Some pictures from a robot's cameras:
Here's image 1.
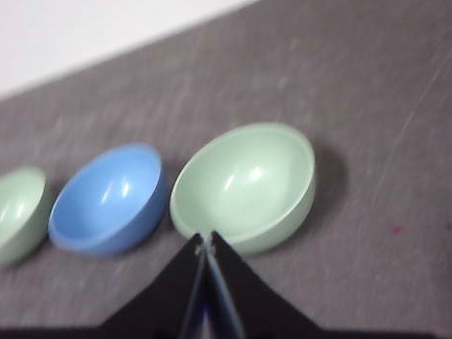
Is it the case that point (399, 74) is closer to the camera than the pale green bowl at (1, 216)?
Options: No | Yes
Yes
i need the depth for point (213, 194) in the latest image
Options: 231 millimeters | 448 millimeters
448 millimeters
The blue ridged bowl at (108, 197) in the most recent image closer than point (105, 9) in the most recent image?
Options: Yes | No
Yes
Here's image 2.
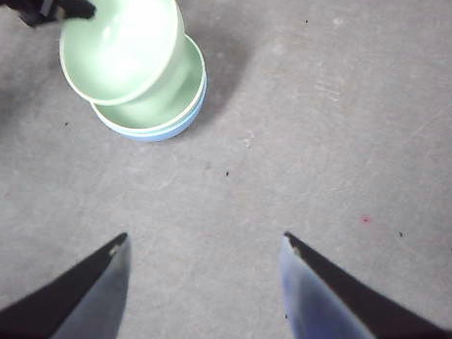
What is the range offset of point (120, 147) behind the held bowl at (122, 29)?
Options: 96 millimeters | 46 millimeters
96 millimeters
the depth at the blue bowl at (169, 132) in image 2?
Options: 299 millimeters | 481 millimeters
481 millimeters
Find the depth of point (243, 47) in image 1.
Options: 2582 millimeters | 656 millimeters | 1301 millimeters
656 millimeters
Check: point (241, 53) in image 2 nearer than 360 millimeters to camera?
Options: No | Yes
No
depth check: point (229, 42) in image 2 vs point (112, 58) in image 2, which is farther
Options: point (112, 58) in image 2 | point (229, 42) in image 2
point (229, 42) in image 2
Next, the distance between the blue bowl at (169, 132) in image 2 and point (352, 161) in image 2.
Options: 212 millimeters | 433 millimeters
212 millimeters
